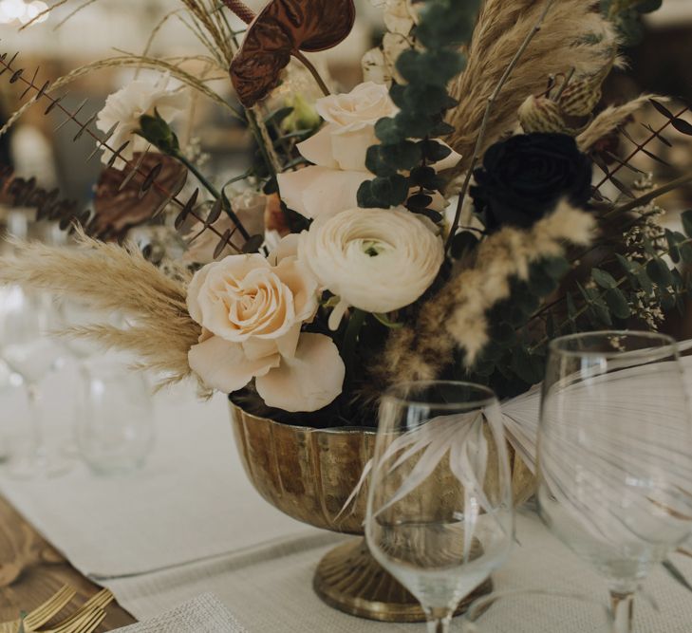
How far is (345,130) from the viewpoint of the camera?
1.94ft

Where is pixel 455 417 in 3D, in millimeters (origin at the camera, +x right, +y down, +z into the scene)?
(68, 63, 505)

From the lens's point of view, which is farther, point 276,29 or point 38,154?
point 38,154

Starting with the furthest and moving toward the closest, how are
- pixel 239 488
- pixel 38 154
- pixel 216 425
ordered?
1. pixel 38 154
2. pixel 216 425
3. pixel 239 488

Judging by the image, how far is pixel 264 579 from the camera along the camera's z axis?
2.57ft

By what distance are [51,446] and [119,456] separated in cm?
16

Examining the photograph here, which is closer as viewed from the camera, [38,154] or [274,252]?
[274,252]

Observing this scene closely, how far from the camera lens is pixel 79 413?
105cm

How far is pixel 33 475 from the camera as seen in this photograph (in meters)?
1.03

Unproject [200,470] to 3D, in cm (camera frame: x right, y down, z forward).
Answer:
(-19, 20, 105)

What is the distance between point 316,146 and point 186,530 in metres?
0.48

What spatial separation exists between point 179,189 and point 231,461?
0.46 m

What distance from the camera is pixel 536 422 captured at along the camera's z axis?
24.3 inches

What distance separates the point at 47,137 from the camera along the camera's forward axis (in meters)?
4.20

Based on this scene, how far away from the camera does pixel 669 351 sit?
1.57ft

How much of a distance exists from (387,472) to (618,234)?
0.98 ft

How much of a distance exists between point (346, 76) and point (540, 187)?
14.5 feet

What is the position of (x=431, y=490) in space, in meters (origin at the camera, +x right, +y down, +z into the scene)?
(0.05, 0.11, 0.50)

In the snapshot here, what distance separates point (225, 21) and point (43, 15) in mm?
162

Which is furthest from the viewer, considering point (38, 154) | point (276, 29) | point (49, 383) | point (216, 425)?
point (38, 154)

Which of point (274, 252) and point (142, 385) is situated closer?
point (274, 252)

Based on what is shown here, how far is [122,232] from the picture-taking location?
0.96 meters

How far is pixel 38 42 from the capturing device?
12.8 ft
